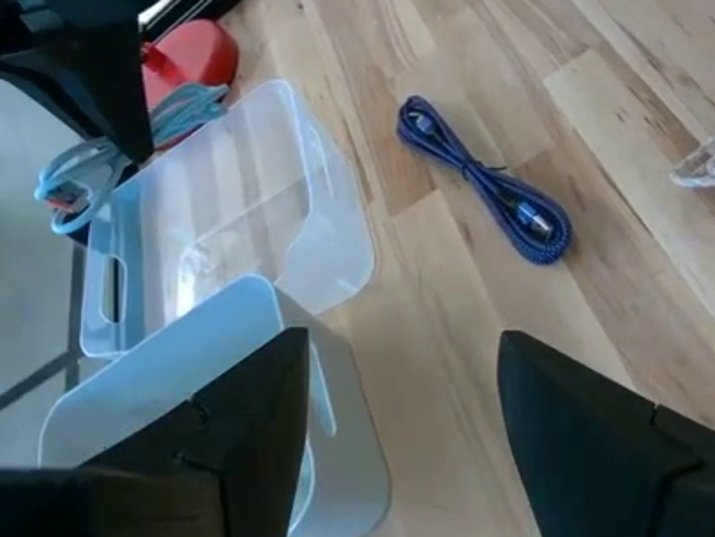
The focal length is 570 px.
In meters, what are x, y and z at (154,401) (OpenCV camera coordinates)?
(-0.138, 0.091, 0.390)

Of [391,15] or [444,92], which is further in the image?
[391,15]

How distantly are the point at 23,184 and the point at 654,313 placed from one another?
3.548 m

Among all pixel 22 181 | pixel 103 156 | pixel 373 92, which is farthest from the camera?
pixel 22 181

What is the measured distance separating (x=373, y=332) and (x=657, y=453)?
0.297m

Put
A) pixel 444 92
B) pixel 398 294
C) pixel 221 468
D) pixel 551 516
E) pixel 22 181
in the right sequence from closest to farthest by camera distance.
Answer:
pixel 221 468, pixel 551 516, pixel 398 294, pixel 444 92, pixel 22 181

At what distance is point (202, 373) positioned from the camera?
0.378 m

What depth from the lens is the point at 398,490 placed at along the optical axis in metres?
0.308

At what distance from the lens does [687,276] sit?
0.888 feet

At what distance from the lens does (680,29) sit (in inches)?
12.79

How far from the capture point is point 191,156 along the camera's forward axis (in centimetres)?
55.8

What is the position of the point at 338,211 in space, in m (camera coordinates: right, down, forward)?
(-0.014, -0.042, 0.415)

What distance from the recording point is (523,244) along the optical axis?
1.033 feet

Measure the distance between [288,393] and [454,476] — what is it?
234 millimetres

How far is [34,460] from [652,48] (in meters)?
2.343

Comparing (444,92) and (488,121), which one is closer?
(488,121)

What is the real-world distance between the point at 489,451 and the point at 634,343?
0.089 m

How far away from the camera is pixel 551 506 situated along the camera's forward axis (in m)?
0.084

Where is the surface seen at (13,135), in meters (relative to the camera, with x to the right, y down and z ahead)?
(-2.157, -0.836, 3.571)

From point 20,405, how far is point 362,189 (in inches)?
93.30

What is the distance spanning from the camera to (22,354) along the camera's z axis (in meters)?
2.428

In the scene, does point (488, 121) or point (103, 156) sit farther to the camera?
point (488, 121)

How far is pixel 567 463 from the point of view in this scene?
7.9 centimetres
